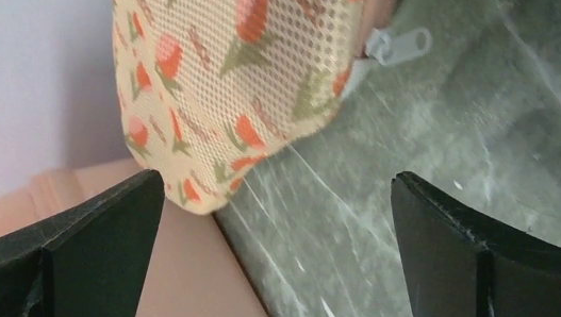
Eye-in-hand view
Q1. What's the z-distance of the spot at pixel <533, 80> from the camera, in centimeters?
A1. 13.3 cm

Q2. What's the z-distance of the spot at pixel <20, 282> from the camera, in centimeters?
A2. 7.6 cm

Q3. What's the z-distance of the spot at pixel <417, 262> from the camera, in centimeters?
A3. 11.9 cm

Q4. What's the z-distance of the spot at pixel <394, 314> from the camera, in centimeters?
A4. 23.2 cm

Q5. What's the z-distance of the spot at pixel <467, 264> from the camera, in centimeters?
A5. 8.5 cm

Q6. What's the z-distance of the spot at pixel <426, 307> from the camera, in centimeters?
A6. 11.3 cm

